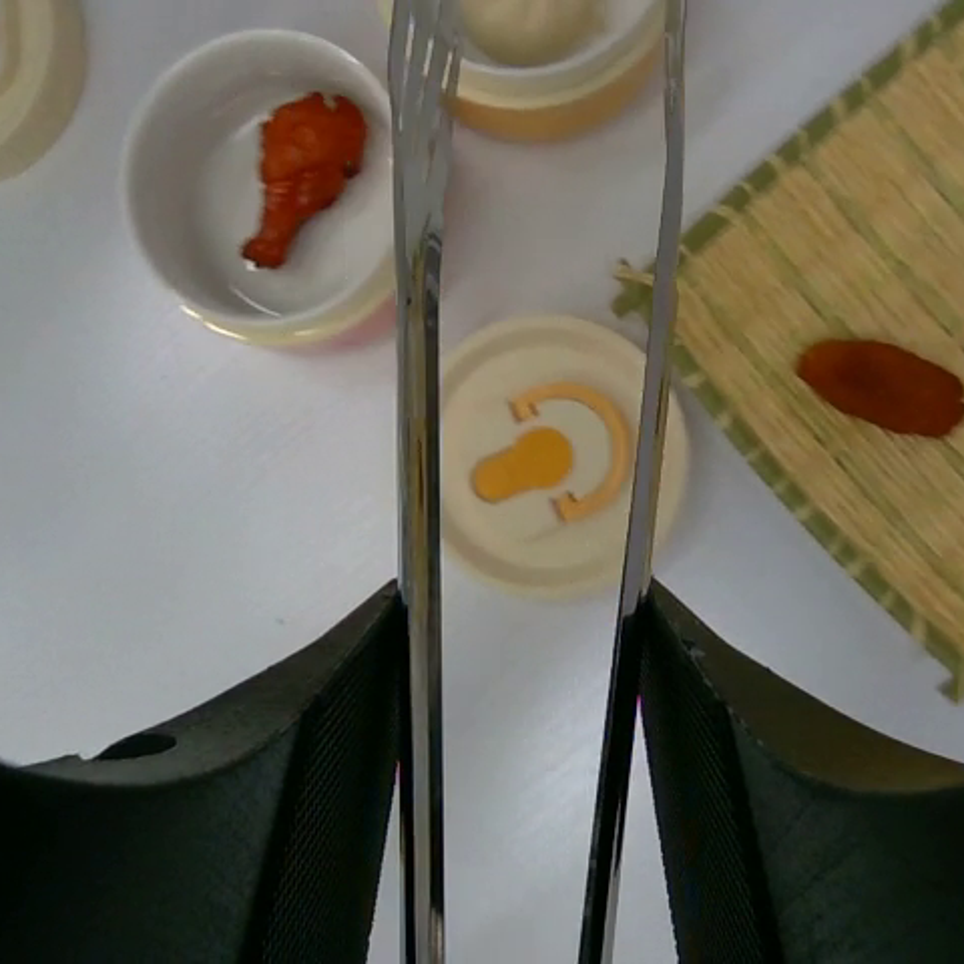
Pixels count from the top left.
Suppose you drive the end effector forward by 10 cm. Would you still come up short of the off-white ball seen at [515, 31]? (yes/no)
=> Yes.
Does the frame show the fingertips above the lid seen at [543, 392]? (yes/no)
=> No.
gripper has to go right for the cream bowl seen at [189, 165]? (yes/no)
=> No.
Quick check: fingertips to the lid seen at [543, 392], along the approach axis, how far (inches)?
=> 6.0 in or so.
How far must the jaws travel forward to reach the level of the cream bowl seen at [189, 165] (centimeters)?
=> 21.6 cm ahead.
